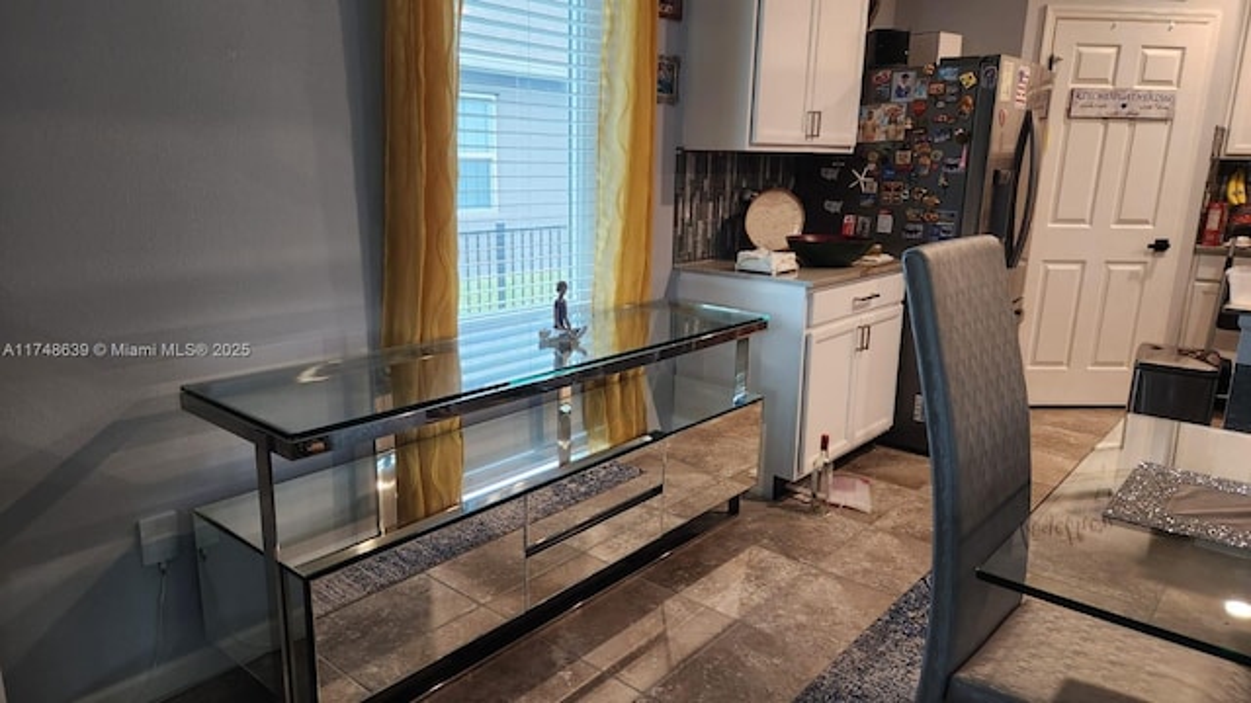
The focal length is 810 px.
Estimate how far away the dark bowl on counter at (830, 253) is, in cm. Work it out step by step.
Edge pixels: (787, 242), (874, 244)
Actual size: about 35.4 cm
Size in the image = sqrt((874 - 787)^2 + (244 - 242)^2) = 87 px
Depth = focal length * actual size / size in the image = 810 * 35.4 / 87 = 329.6 cm
